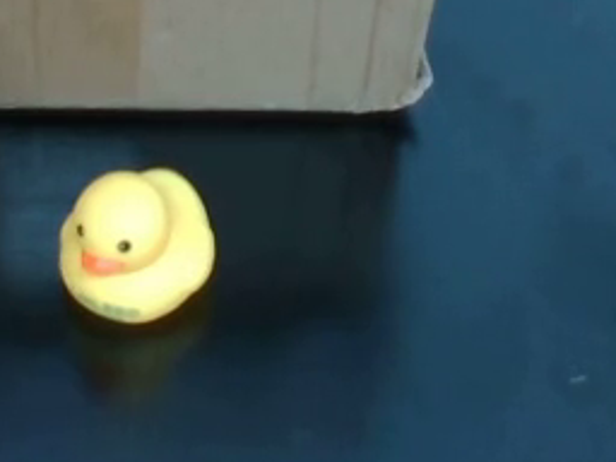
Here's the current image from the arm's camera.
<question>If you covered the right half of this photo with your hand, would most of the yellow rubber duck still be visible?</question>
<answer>Yes</answer>
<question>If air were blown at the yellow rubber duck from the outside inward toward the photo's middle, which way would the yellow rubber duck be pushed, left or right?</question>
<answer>Right</answer>
